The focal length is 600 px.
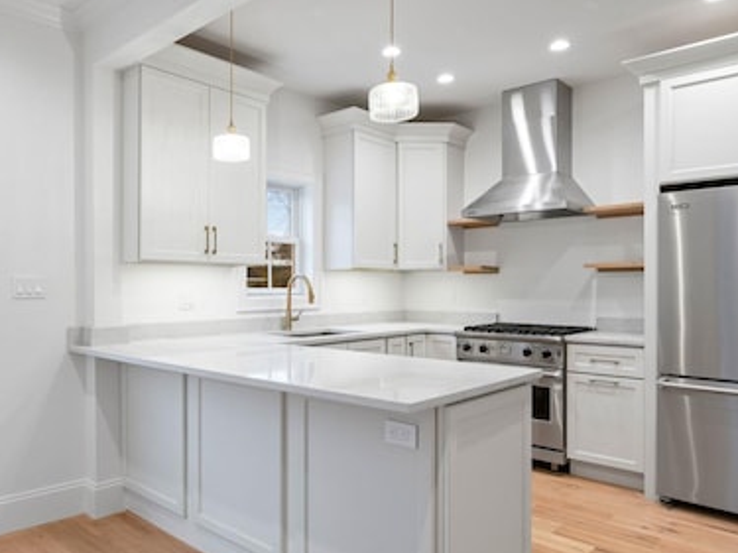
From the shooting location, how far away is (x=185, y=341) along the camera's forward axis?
141 inches

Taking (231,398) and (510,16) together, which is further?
(510,16)

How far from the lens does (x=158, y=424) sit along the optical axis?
304 cm

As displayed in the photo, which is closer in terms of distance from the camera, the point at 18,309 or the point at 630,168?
the point at 18,309

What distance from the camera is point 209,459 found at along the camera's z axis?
2.70 m

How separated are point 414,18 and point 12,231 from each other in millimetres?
2490

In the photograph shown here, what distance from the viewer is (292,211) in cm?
493

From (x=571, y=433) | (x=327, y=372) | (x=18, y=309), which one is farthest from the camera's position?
(x=571, y=433)

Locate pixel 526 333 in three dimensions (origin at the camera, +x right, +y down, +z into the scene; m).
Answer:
(1.07, 0.40, 4.35)

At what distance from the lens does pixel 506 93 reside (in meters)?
4.88

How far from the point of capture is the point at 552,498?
372 centimetres

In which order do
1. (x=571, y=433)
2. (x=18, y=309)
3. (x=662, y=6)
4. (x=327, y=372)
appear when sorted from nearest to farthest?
(x=327, y=372) < (x=18, y=309) < (x=662, y=6) < (x=571, y=433)

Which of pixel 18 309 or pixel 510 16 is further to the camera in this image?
pixel 510 16

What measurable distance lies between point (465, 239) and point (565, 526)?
2.68 metres

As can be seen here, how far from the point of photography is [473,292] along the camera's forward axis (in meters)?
5.36

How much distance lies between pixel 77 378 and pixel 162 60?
1.88 meters

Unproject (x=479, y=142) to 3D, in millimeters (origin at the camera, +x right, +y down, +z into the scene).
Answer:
(913, -1140, 5340)

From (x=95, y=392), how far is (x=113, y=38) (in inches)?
75.6

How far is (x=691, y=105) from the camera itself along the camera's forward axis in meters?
3.65

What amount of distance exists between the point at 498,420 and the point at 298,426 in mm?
749

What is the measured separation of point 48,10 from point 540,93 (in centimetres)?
339

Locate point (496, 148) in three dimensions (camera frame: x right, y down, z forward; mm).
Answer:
(1041, -1066, 5243)

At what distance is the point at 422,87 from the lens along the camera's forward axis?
15.6 ft
